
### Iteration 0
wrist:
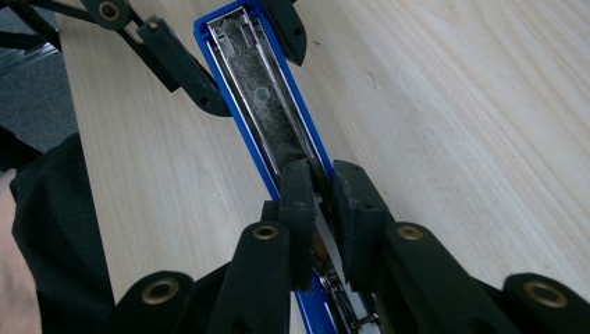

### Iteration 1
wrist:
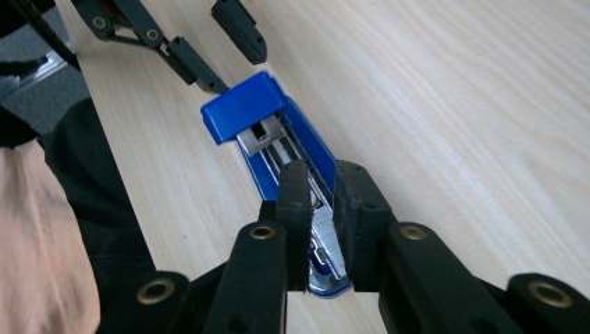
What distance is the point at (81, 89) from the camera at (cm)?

~106.7 cm

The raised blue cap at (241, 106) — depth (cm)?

~16.3 cm

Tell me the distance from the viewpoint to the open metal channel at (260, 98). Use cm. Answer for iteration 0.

~9.4 cm

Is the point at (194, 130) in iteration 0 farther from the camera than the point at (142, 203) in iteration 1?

no

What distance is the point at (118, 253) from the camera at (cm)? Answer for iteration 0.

~16.7 cm

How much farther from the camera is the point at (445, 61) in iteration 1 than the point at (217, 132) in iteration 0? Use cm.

3.4 cm

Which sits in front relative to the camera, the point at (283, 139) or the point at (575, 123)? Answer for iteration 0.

the point at (283, 139)

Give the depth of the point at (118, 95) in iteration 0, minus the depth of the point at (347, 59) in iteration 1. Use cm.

-3.0 cm

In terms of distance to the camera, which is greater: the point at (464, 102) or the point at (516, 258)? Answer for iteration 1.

the point at (464, 102)

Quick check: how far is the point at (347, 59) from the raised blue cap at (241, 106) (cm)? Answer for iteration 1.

~10.6 cm

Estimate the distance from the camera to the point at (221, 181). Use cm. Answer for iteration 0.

~17.0 cm

